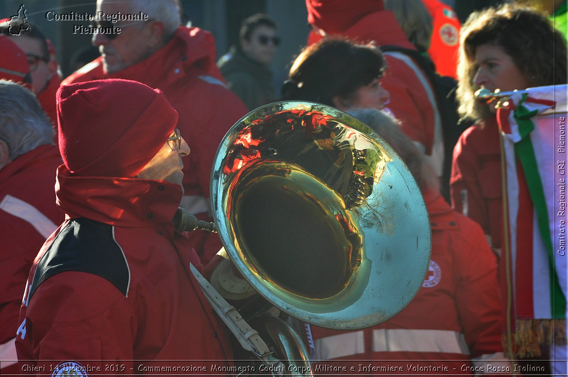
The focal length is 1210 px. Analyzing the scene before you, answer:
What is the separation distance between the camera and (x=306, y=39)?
11898 mm

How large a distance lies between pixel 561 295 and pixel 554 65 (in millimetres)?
1247

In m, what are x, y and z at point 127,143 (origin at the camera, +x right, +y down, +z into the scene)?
(-0.44, -0.13, 3.42)

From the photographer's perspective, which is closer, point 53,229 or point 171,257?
point 171,257

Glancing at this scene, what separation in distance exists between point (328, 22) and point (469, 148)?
4.38 feet

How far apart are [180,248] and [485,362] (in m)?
1.52

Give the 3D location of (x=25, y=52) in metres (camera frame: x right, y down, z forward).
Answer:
(-1.49, -0.78, 6.98)

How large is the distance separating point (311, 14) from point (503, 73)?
1.54 metres

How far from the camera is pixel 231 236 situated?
136 inches

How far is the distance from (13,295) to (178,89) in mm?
1947

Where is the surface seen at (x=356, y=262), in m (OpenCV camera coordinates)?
(0.24, 0.24, 3.92)

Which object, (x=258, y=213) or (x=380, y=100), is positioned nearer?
(x=258, y=213)

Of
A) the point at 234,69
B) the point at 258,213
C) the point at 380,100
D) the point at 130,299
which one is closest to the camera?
the point at 130,299

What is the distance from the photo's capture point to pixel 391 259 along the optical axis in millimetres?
3859

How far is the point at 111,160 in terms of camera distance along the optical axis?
338cm

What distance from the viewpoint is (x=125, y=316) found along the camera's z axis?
10.0 feet

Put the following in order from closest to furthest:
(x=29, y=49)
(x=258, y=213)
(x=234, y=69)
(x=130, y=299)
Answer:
(x=130, y=299) < (x=258, y=213) < (x=29, y=49) < (x=234, y=69)

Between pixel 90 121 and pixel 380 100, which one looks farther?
pixel 380 100

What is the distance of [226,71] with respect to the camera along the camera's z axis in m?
11.7

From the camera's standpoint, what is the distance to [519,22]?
5.64 metres

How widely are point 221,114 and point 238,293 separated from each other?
7.65ft

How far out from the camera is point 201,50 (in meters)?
6.06

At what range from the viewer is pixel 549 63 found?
5492 millimetres
